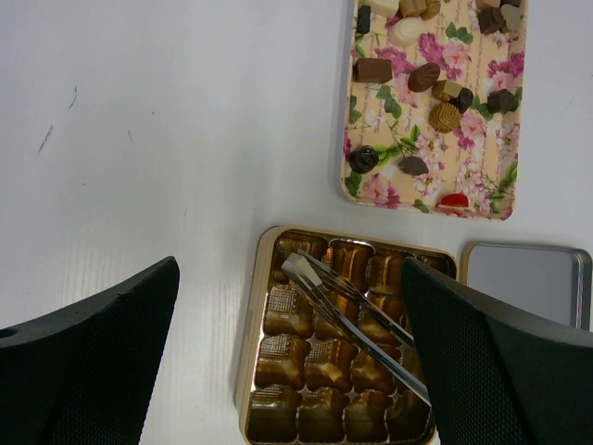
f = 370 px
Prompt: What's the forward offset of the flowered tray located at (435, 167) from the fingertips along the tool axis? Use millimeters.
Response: Close to 214 millimeters.

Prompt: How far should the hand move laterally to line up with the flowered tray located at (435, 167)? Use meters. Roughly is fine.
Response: 0.15 meters right, roughly.

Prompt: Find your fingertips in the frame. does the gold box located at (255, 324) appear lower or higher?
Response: The gold box located at (255, 324) is lower in the frame.

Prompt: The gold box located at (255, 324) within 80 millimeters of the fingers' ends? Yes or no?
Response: No.

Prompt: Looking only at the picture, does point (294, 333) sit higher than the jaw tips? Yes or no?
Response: No.

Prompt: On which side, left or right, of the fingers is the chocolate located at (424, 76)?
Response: The answer is right.

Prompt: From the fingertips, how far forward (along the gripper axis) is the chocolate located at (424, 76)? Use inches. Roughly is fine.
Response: Approximately 11 inches.

